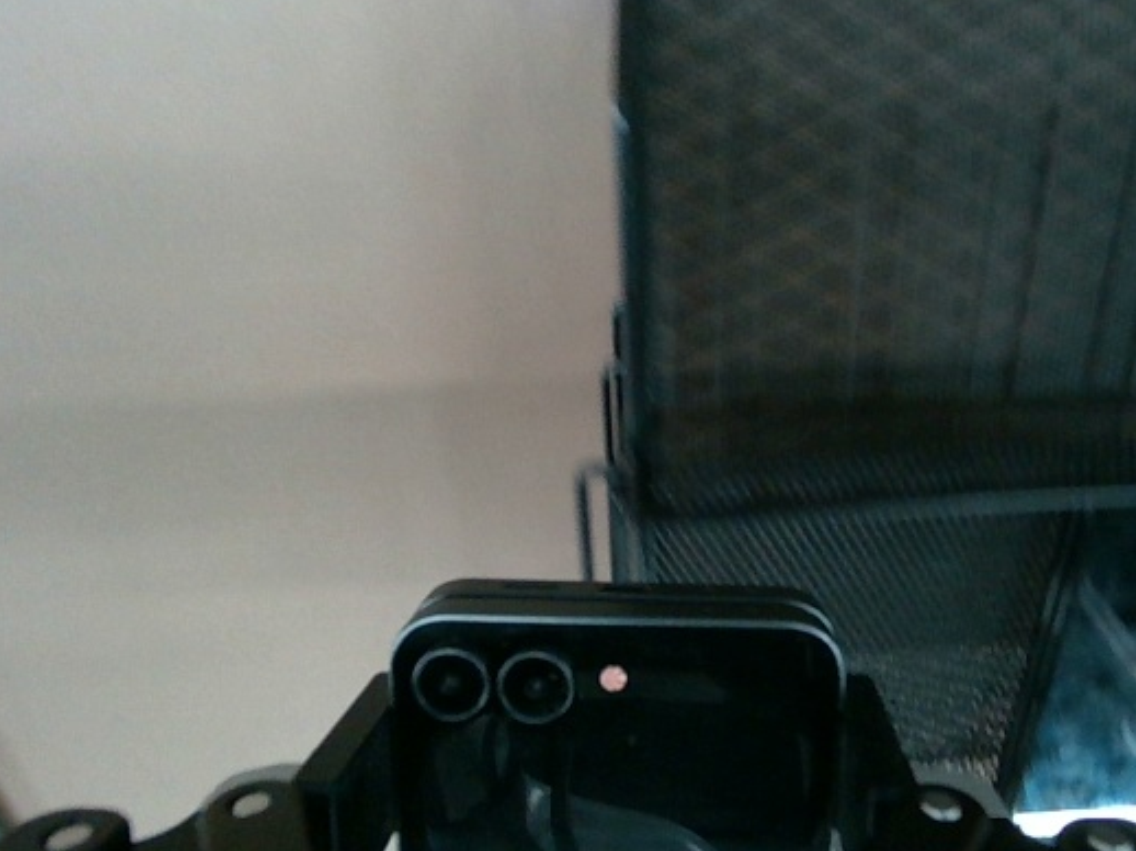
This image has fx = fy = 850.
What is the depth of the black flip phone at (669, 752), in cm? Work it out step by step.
Physical size ≈ 7.3 cm
Opposite edges: (395, 752), (836, 752)
Size in pixels = 836 - 395 = 441 px
Distance from the camera = focal length * physical size / size in pixels = 850 * 7.3 / 441 = 14.1 cm
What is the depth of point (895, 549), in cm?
22.1
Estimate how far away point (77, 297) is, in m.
0.320
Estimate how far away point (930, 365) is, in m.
0.349
